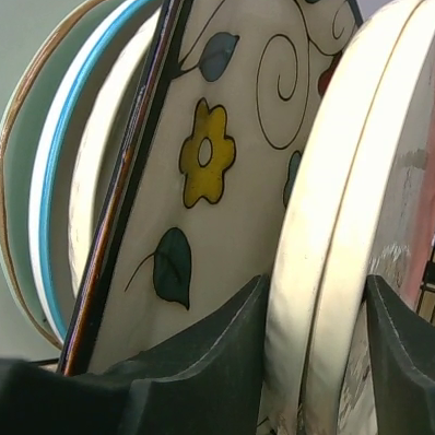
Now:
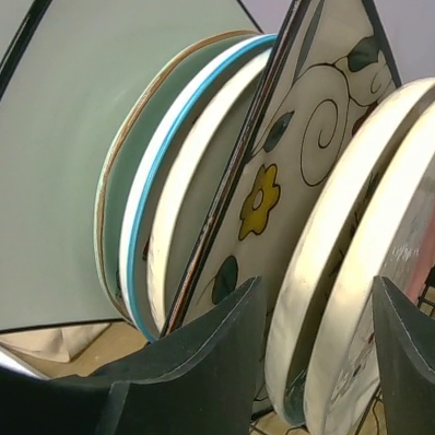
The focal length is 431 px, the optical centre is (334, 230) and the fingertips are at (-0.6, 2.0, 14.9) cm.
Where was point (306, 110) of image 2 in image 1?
[256, 41]
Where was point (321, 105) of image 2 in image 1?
[275, 40]
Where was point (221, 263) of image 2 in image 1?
[161, 235]
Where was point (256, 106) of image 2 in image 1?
out of view
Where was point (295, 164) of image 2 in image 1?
[251, 114]
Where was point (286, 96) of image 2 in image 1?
[222, 5]
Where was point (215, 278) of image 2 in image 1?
[155, 255]
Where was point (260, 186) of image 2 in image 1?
[205, 133]
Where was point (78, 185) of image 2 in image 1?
out of view
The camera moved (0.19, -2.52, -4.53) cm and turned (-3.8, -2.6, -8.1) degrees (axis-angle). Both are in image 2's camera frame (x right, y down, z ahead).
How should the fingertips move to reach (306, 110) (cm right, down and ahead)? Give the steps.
In image 1: (256, 41)
Lens distortion: small
Without the rotation = (256, 41) rotated by (3.8, 2.6, 8.1) degrees = (304, -1)
Shift in y = -1 - 110 = -111 px
Pixels from centre = -1 - 230 = -231 px
Depth = (focal length × move down - pixels from centre × move ahead) / shift = (431 × (-2.52) - (-231) × (-4.53)) / (-111) = (-1086.12 - 1046.43) / (-111) = -2132.55 / (-111) = 19.2 cm
Right of the camera = (x - centre x) × depth / focal length = (306 - 334) × 19.2 / 431 = -1.2 cm
Down from the camera = (y - centre y) × depth / focal length = (110 - 230) × 19.2 / 431 = -5.3 cm
From the fingertips = (right, down, depth) - fingertips = (-1.2, -5.3, 19.2) - (-0.6, 2.0, 14.9) = (-0.6, -7.3, 4.3) cm
Between the fingers? no
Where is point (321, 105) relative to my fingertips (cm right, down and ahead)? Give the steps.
In image 1: (275, 40)
Lens distortion: small
Without the rotation = (275, 40) rotated by (3.8, 2.6, 8.1) degrees = (323, 0)
Shift in y = 0 - 105 = -105 px
Pixels from centre = 0 - 230 = -230 px
Depth = (focal length × move down - pixels from centre × move ahead) / shift = (431 × (-2.52) - (-230) × (-4.53)) / (-105) = (-1086.12 - 1041.9) / (-105) = -2128.02 / (-105) = 20.3 cm
Right of the camera = (x - centre x) × depth / focal length = (321 - 334) × 20.3 / 431 = -0.6 cm
Down from the camera = (y - centre y) × depth / focal length = (105 - 230) × 20.3 / 431 = -5.9 cm
From the fingertips = (right, down, depth) - fingertips = (-0.6, -5.9, 20.3) - (-0.6, 2.0, 14.9) = (0.0, -7.9, 5.4) cm
Between the fingers? no
